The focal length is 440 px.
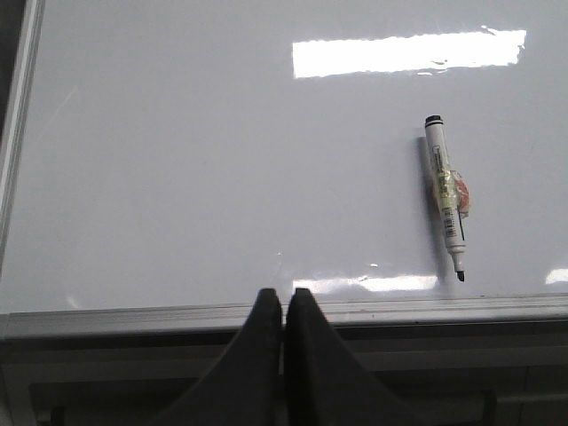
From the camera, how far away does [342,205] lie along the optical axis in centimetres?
36.8

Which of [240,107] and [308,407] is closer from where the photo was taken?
[308,407]

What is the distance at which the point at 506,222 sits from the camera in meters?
0.367

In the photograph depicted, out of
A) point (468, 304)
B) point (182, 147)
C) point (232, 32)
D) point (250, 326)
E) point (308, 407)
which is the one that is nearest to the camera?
point (308, 407)

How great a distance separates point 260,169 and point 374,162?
9.9 cm

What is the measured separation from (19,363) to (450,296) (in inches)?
13.68

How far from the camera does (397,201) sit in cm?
37.0

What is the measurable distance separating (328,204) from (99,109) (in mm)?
215

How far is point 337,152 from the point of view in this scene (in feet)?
1.248

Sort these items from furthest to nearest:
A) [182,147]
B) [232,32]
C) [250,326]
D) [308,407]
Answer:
[232,32] → [182,147] → [250,326] → [308,407]

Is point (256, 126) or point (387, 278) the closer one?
point (387, 278)

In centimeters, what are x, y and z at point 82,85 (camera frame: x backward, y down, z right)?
(-38.9, -9.7, -17.8)

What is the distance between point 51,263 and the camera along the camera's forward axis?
0.349 m

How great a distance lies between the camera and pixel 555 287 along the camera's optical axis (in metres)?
0.353

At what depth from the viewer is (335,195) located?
1.214 ft

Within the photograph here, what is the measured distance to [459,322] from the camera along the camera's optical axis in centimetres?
34.4

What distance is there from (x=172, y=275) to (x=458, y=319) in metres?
0.226

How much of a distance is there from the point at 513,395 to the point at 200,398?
1.456 feet

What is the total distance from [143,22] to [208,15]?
6.0 centimetres

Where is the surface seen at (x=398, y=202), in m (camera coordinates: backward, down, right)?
(-0.370, 0.006, 0.097)

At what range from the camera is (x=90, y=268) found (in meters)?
0.349

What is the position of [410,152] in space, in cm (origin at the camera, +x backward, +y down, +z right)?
(-38.2, -3.8, 11.0)

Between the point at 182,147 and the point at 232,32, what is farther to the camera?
the point at 232,32
